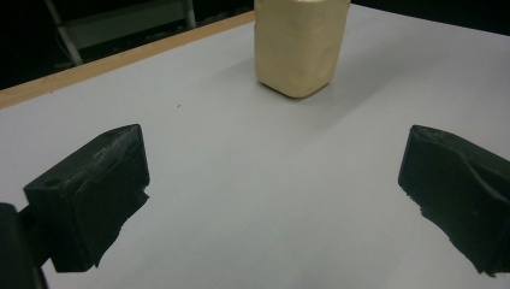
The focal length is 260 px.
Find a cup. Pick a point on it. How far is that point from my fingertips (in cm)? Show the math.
Where the fingertips would meet: at (278, 159), depth ≈ 11.2 cm
Cup: at (301, 46), depth ≈ 26.0 cm
Ahead = object depth − fingertip depth = 26.0 − 11.2 = 14.8 cm
Right of the fingertips ≈ 3.7 cm
Down from the fingertips ≈ -10.4 cm
Distance = √(ahead² + right² + down²) = √(14.8² + 3.7² + (-10.4)²) = 18.5 cm
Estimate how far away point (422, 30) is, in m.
0.461
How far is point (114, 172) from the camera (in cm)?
6.7
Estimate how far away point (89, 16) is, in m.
1.282
